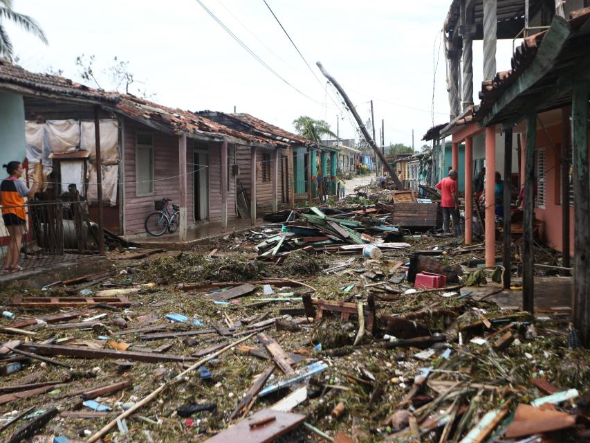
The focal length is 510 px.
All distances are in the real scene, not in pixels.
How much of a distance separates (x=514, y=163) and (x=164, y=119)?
1199 cm

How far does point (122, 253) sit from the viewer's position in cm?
1205

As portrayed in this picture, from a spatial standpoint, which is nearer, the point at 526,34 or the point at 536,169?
the point at 526,34

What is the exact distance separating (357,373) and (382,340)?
0.92 metres

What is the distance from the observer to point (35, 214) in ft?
29.9

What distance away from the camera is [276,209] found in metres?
21.2

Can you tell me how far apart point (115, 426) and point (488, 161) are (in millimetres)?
8254

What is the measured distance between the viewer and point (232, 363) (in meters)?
5.07

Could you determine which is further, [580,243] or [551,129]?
[551,129]

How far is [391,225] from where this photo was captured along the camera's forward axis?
53.4 feet

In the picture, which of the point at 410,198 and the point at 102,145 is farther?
the point at 410,198

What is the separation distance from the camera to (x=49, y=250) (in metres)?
9.40

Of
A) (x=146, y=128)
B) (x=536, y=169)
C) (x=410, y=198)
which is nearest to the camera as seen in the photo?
(x=536, y=169)

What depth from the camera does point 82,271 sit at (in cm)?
948

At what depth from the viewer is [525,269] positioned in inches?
228

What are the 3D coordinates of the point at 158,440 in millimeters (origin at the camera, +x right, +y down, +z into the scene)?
(-998, 1604, 3726)

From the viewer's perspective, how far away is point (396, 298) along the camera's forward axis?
760 centimetres

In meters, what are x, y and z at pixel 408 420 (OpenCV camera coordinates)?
(0.84, 1.47, 3.75)

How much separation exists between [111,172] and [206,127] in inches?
139

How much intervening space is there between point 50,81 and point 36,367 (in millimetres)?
6554

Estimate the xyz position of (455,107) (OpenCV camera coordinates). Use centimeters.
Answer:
(483, -342, 1522)

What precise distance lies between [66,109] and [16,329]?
893cm

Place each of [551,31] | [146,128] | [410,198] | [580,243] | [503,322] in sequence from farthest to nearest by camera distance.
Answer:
[410,198] > [146,128] > [503,322] > [580,243] > [551,31]
